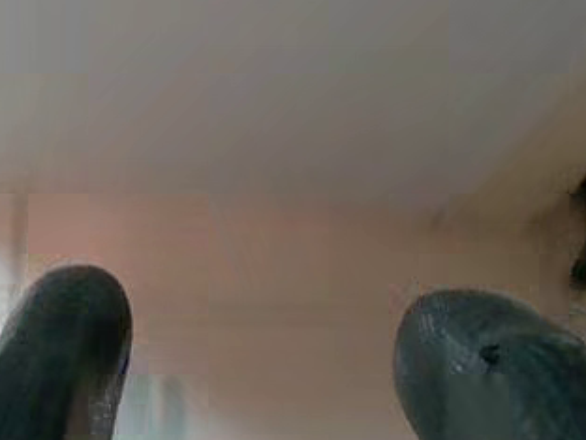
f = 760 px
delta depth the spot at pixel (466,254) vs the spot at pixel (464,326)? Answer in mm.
Approx. 789 millimeters
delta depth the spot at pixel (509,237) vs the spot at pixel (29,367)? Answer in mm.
Approx. 829 millimeters
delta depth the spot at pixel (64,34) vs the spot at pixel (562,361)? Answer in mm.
Approx. 475 millimeters
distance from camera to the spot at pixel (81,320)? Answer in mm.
Approx. 80 millimeters
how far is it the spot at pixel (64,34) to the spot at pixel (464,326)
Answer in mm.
Approx. 522 millimeters
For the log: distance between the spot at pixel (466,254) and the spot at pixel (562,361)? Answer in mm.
Approx. 817 millimeters
